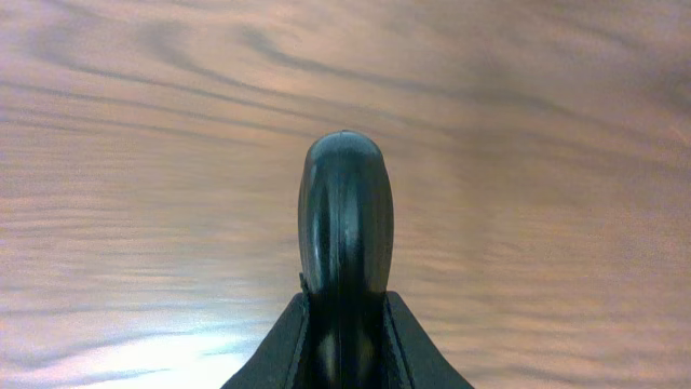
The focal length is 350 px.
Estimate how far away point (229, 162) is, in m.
0.27
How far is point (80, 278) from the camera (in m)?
0.26
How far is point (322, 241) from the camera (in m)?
0.08
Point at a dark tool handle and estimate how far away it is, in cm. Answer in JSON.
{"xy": [347, 203], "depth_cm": 7.8}
